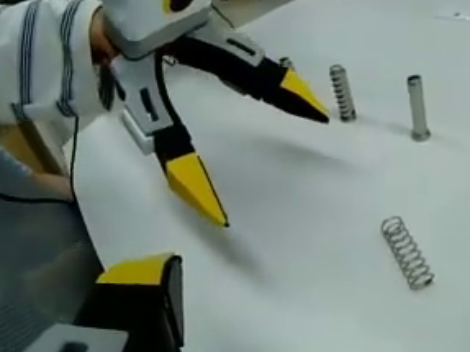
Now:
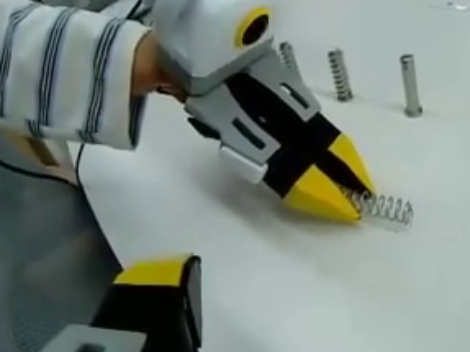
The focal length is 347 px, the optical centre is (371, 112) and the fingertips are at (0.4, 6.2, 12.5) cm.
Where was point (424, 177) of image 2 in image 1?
[433, 202]
